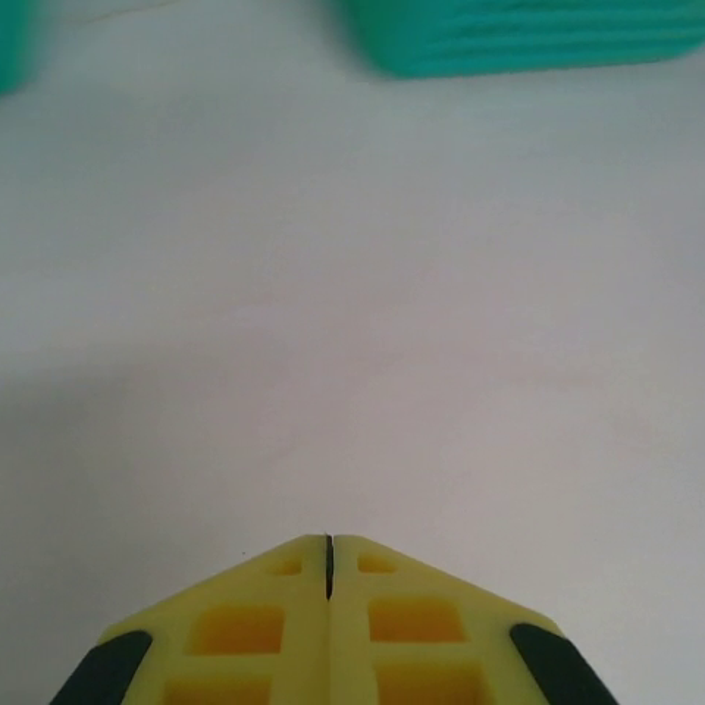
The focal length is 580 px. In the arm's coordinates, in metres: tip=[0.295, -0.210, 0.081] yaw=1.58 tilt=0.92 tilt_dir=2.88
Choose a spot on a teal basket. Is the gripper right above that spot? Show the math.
Teal basket: at (414, 37)
Spot straight below the gripper: (253, 584)
Offset right in the image: about 0.042 m
Offset up in the image: about 0.176 m
Image right, in the arm's axes = (cos(yaw), sin(yaw)) = (cos(1.58), sin(1.58)) = (-0.009, 1.000)
Image up, in the arm's axes = (-sin(yaw), cos(yaw)) = (-1.000, -0.009)
Move = offset right * image right + offset up * image up = 0.042 * (-0.009, 1.000) + 0.176 * (-1.000, -0.009) = (-0.176, 0.040) m
Goal = tip + move = (0.295, -0.210) + (-0.176, 0.040) = (0.119, -0.170) m
Length of the move = sqrt((-0.176)^2 + 0.040^2) = 0.180 m
Lined up (within 0.02 m)? 0.180 >= 0.02, so no
